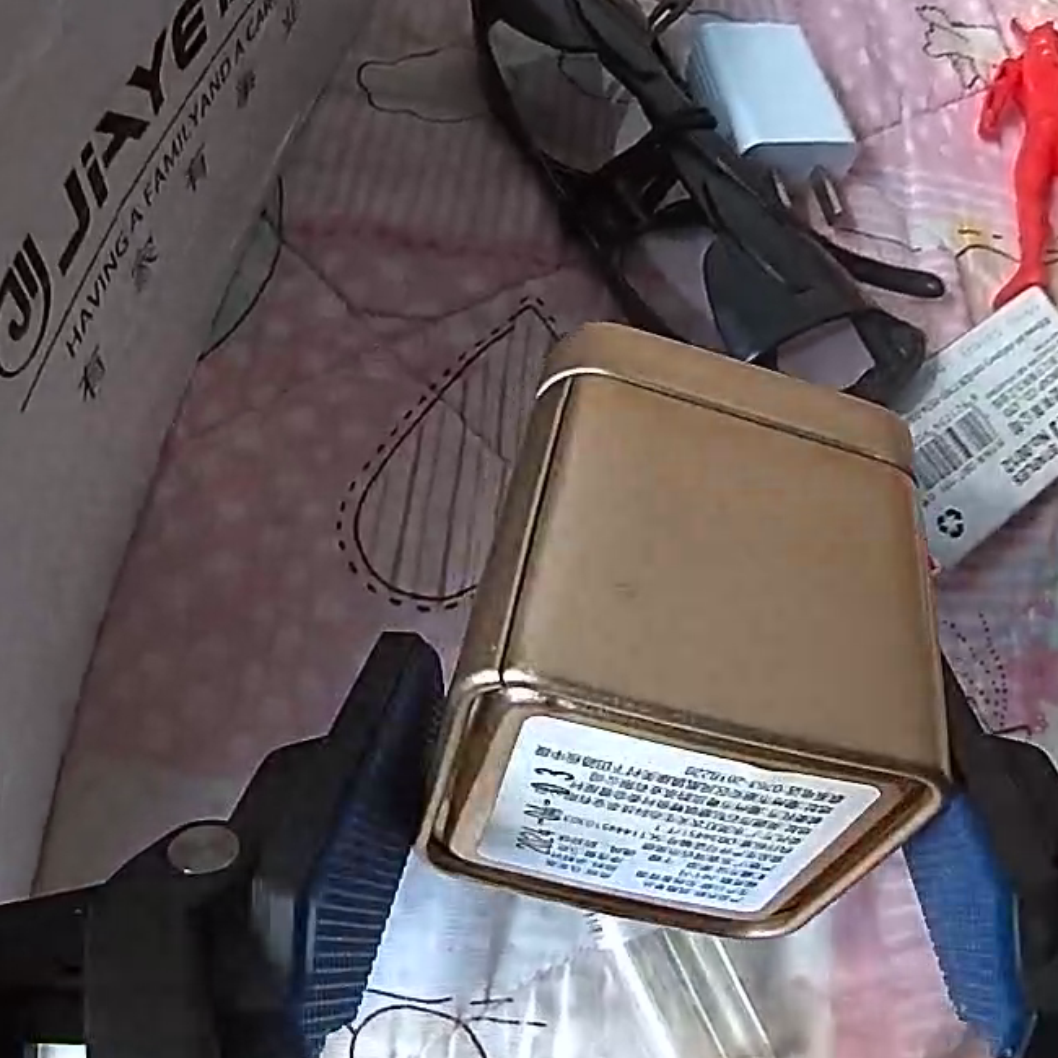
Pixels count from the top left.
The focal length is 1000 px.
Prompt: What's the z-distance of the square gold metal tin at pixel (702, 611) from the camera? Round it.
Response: It's 9 cm away.

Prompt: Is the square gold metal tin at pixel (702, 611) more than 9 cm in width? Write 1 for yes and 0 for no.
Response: 0

